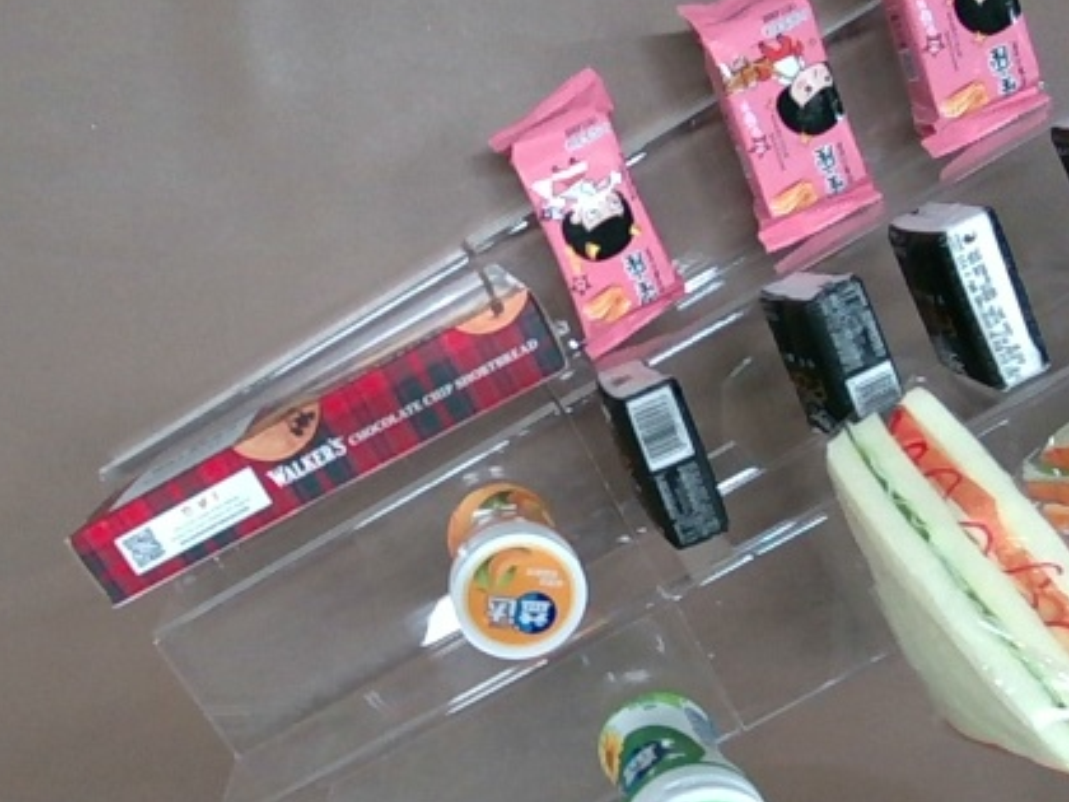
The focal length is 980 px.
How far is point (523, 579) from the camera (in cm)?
39.2
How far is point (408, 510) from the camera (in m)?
0.536
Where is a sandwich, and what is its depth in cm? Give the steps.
Pixel: (1032, 658)
Opposite edges: (916, 669), (1063, 543)
Size in the image = √((1063 − 916)² + (669 − 543)²) = 194 px
True size ≈ 7.2 cm
Distance from the camera = focal length × true size / size in the image = 980 × 7.2 / 194 = 36.4 cm
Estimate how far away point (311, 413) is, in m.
0.437
